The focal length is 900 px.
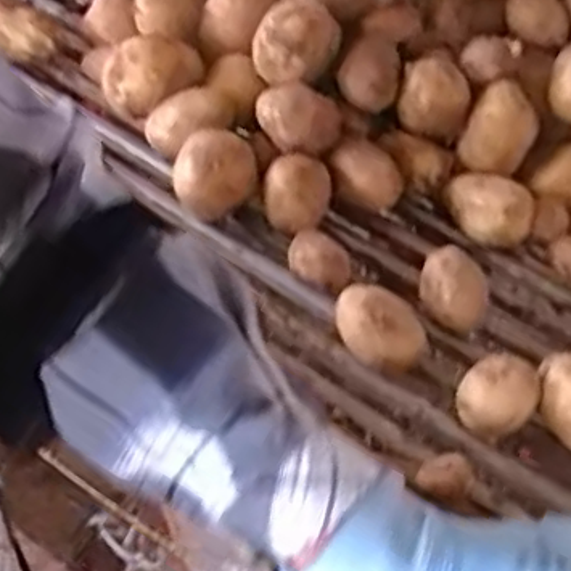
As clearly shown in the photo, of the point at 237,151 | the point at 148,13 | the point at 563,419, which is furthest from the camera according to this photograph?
the point at 148,13

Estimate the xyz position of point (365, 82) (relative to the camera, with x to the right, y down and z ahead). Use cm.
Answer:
(6.2, -15.6, 69.9)

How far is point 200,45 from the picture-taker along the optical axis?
78.1cm

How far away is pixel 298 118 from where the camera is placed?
692mm

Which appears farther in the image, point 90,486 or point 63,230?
point 90,486

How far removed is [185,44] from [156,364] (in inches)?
18.12

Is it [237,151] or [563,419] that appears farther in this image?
[237,151]

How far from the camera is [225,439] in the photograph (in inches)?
14.07

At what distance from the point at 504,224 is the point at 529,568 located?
37.2cm

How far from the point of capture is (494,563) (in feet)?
1.100

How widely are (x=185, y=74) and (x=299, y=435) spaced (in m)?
0.461

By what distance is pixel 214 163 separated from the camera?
65.7 centimetres

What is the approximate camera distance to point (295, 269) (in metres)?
0.649

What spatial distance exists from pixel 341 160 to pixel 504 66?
16.3 cm

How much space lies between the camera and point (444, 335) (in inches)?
25.05

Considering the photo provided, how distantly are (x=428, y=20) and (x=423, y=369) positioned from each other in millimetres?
328

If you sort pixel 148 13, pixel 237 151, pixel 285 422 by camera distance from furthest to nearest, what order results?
pixel 148 13 > pixel 237 151 > pixel 285 422

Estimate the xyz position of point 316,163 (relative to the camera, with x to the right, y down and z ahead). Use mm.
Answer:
(24, -93, 690)

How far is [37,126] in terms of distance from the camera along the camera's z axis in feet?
1.196

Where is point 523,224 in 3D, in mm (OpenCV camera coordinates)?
(178, -45, 667)

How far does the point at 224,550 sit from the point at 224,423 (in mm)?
355

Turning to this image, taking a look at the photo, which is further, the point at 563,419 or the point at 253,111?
the point at 253,111

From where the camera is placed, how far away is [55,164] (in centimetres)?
36.6
